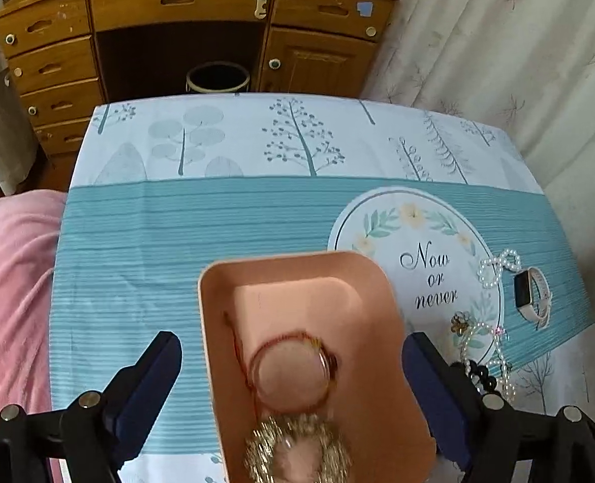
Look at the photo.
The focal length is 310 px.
Operator: What is the distance between the camera and the point at (x=448, y=235), in mm?
Robot: 303mm
Operator: Where along the depth axis is the point at (x=316, y=448), counting from the camera, in mm?
Robot: 175mm
Operator: Where along the depth axis is the point at (x=546, y=281), counting from the camera, in mm?
Robot: 311mm
Operator: Is the point at (x=336, y=404) farther from the camera than the point at (x=521, y=150), or is it the other way around?
Robot: The point at (x=521, y=150)
Operator: How far away from the viewer does the point at (x=108, y=259) sit, in mm?
Robot: 219mm
